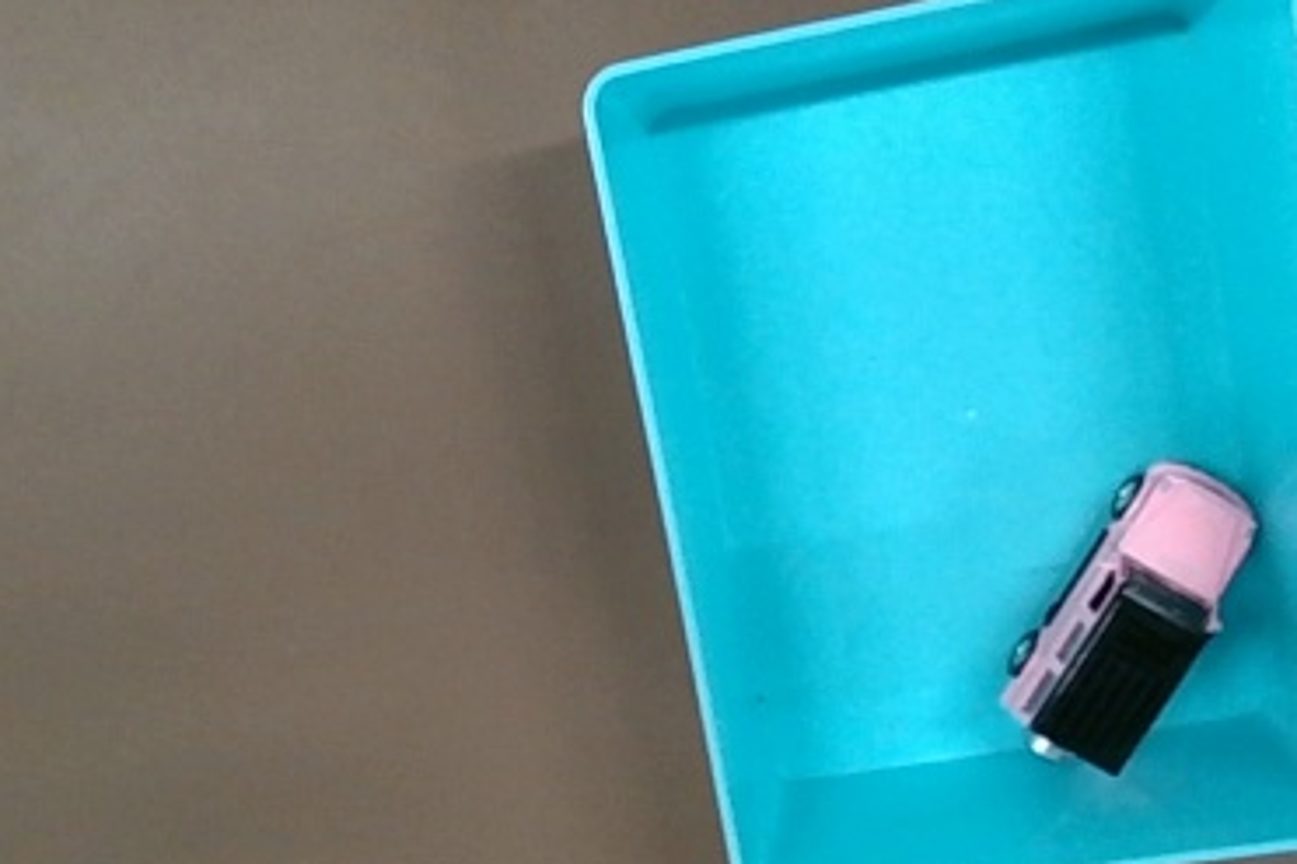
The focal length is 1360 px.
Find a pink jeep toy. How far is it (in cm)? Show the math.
Position in the image: (1109, 652)
Endpoints: (1043, 750), (1216, 483)
Size in pixels = √((1216 - 1043)² + (750 - 483)²) = 318 px
Physical size ≈ 12.5 cm
Distance = focal length · physical size / size in pixels = 1360 · 12.5 / 318 = 53.5 cm
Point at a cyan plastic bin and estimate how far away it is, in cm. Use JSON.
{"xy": [970, 257], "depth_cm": 57.3}
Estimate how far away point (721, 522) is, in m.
0.597
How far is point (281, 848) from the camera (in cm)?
64.6
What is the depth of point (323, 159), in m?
0.587
